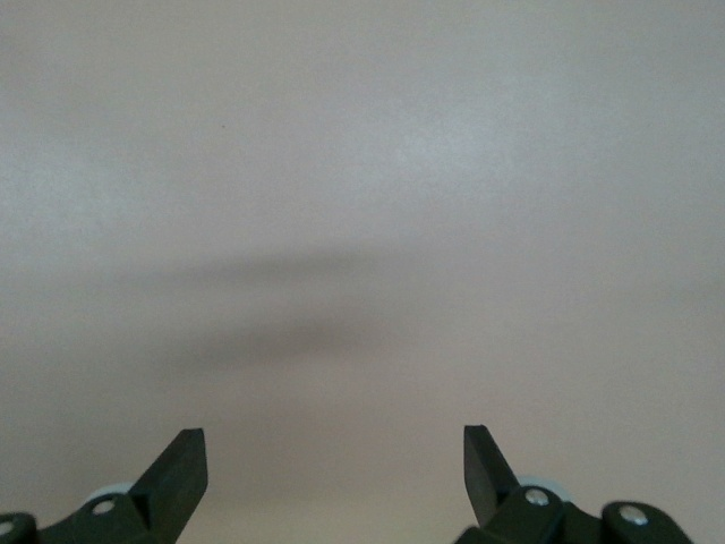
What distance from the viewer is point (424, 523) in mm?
602

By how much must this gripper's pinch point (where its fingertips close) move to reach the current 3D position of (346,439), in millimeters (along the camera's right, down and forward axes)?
(-15, 160, 418)

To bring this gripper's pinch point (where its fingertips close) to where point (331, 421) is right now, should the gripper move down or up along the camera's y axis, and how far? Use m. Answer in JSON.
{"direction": "down", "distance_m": 0.135}

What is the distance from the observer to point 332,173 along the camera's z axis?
52.2 cm

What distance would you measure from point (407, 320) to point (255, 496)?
32.5cm

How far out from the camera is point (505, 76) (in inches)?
19.67

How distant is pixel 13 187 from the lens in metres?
0.53

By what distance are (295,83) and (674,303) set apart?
1.752ft

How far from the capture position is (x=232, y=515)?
1.985ft

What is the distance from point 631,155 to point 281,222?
423 millimetres

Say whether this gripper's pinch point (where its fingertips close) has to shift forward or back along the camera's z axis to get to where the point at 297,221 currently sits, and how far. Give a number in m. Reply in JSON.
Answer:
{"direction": "forward", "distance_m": 0.369}

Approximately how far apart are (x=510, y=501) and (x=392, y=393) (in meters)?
0.47

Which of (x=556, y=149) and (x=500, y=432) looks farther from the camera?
(x=500, y=432)

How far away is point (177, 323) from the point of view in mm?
558

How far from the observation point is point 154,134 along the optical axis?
1.700ft

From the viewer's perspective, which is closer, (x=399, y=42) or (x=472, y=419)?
(x=399, y=42)

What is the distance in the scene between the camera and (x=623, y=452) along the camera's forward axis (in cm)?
57.8

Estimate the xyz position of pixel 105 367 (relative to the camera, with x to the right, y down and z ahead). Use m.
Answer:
(-0.340, 0.123, 0.571)

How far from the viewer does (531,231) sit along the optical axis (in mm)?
530

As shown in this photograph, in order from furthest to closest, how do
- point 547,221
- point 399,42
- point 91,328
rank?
point 91,328 > point 547,221 > point 399,42

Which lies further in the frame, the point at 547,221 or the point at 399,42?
the point at 547,221

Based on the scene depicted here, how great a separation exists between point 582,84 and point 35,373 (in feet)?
2.54

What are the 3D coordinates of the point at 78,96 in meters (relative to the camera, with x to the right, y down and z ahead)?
(-0.338, -0.209, 0.512)

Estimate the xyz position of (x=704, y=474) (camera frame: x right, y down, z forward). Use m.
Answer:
(0.452, 0.268, 0.580)

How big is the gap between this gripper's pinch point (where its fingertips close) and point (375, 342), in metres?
0.40

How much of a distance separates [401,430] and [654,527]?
51.0 centimetres

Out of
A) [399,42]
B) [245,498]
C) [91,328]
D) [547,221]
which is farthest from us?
[245,498]
